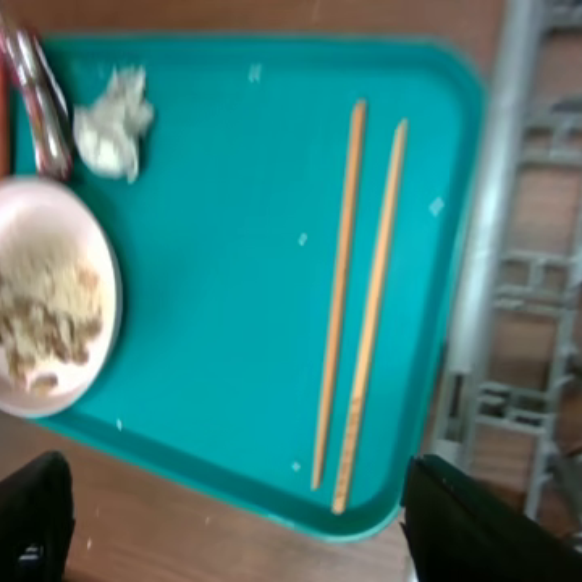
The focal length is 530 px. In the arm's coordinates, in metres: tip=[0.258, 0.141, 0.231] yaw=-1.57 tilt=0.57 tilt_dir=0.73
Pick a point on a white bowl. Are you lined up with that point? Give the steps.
White bowl: pixel (28, 202)
Where the gripper would land: (397, 342)
Gap right in the image ≈ -0.289 m
Gap up in the image ≈ 0.099 m
Image right, in the arm's axes = (cos(yaw), sin(yaw)) = (cos(-1.57), sin(-1.57)) = (0.001, -1.000)
Image up, in the arm's axes = (-sin(yaw), cos(yaw)) = (1.000, 0.001)
Move = gap right × image right + gap up × image up = -0.289 × (0.001, -1.000) + 0.099 × (1.000, 0.001) = (0.099, 0.289) m
New position = tip + move = (0.258, 0.141) + (0.099, 0.289) = (0.357, 0.430) m
Length of the move = √(0.099² + 0.289²) = 0.305 m
Lined up (within 0.02 m)? 0.305 ≥ 0.02, so no
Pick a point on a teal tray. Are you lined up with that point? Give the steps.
Teal tray: pixel (198, 406)
Where the gripper would land: (397, 342)
Gap right in the image ≈ -0.137 m
Gap up in the image ≈ -0.053 m
Image right, in the arm's axes = (cos(yaw), sin(yaw)) = (cos(-1.57), sin(-1.57)) = (0.001, -1.000)
Image up, in the arm's axes = (-sin(yaw), cos(yaw)) = (1.000, 0.001)
Move = gap right × image right + gap up × image up = -0.137 × (0.001, -1.000) + (-0.053) × (1.000, 0.001) = (-0.053, 0.137) m
New position = tip + move = (0.258, 0.141) + (-0.053, 0.137) = (0.205, 0.278) m
Length of the move = √((-0.053)² + 0.137²) = 0.147 m
Lined up (within 0.02 m)? 0.147 ≥ 0.02, so no
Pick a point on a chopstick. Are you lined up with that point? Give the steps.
Chopstick: pixel (356, 144)
Where the gripper would land: (397, 342)
Gap right in the image ≈ -0.025 m
Gap up in the image ≈ 0.121 m
Image right, in the arm's axes = (cos(yaw), sin(yaw)) = (cos(-1.57), sin(-1.57)) = (0.001, -1.000)
Image up, in the arm's axes = (-sin(yaw), cos(yaw)) = (1.000, 0.001)
Move = gap right × image right + gap up × image up = -0.025 × (0.001, -1.000) + 0.121 × (1.000, 0.001) = (0.121, 0.025) m
New position = tip + move = (0.258, 0.141) + (0.121, 0.025) = (0.379, 0.166) m
Length of the move = √(0.121² + 0.025²) = 0.124 m
Lined up (within 0.02 m)? 0.124 ≥ 0.02, so no
